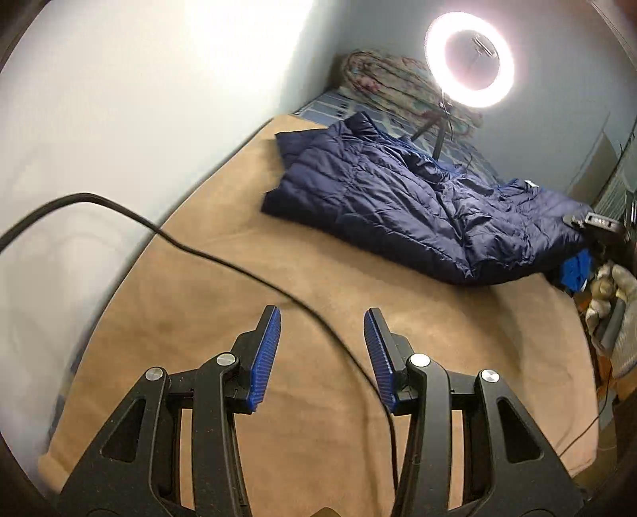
What is the distance between the camera and the rolled patterned quilt at pixel <390, 80> (m)? A rough figure will do. Reply in plain English.
Somewhere near 0.88 m.
Does the spot at pixel <333, 380> sit beyond the 0.3 m mark from the camera? Answer yes or no.
no
Between the spot at pixel <231, 130> and the rolled patterned quilt at pixel <390, 80>, how far is it (m)? A rough figure will do. Reply in plain English.
Best guess: 0.94 m.
What's the distance from my viewpoint to the spot at pixel <364, 191> (m)? A rough figure will do. Reply in plain English.
The camera is 0.34 m from the spot at pixel <364, 191>.
Do you think the spot at pixel <177, 226> or the spot at pixel <231, 130> is closer to the camera? Reply in plain English.
I'd say the spot at pixel <177, 226>.
